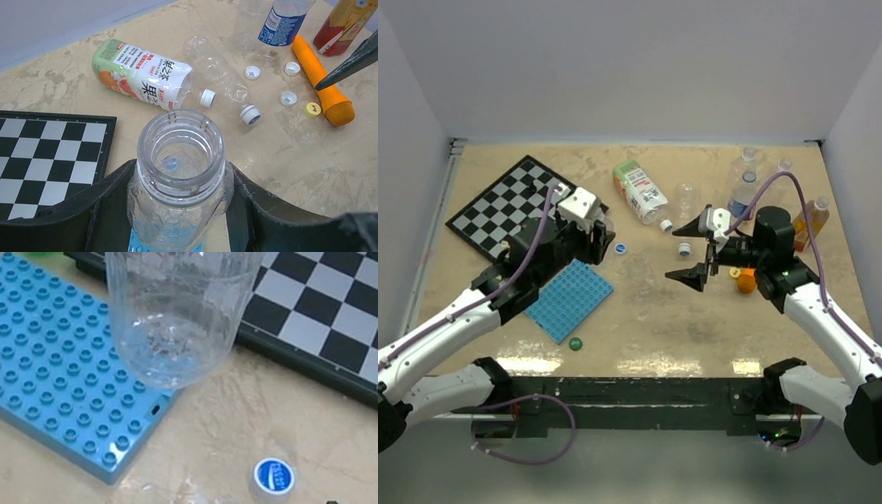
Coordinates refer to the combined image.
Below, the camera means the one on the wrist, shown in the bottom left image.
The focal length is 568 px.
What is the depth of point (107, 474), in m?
0.38
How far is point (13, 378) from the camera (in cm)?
40.2
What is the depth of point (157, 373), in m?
0.30
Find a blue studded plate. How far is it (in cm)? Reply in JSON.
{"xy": [36, 368], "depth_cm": 40.9}
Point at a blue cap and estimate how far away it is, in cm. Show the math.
Position in the image: (272, 477)
Edge pixels: (273, 458), (273, 501)
Apparent size = 501 - 458 = 43 px
Physical size: about 3.1 cm
Distance = focal length * physical size / apparent size = 568 * 3.1 / 43 = 40.9 cm
